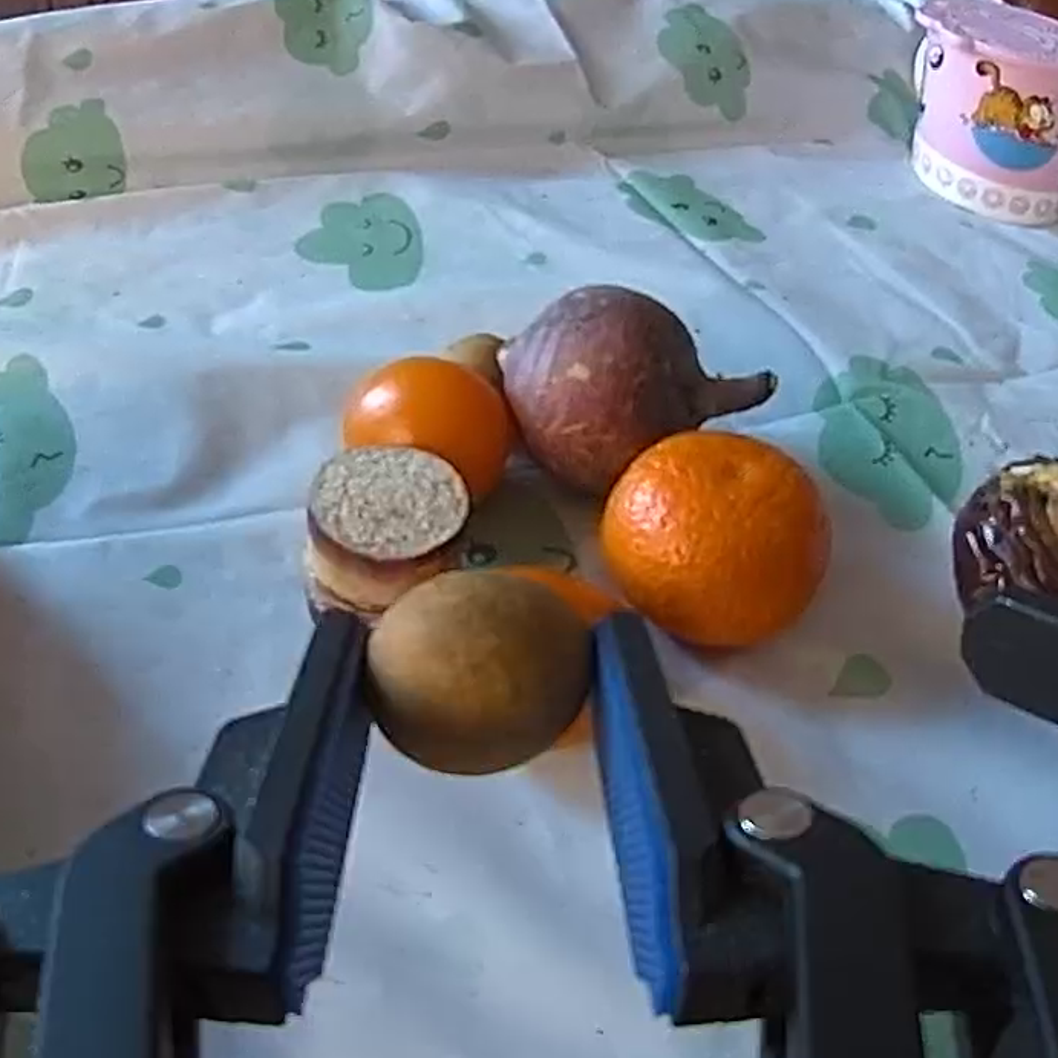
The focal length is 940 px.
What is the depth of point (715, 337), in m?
0.27
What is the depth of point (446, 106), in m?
0.38
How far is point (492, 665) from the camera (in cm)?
10.5
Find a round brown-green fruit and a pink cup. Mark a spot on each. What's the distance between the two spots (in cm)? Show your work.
Round brown-green fruit: at (475, 665), depth: about 10.5 cm
Pink cup: at (1011, 84), depth: about 33.9 cm
Difference in the image plane: about 28.3 cm
Depth difference = 33.9 - 10.5 = 23.4 cm
Straight-line distance = sqrt(difference in the image plane^2 + depth difference^2) = sqrt(28.3^2 + 23.4^2) = 36.7 cm
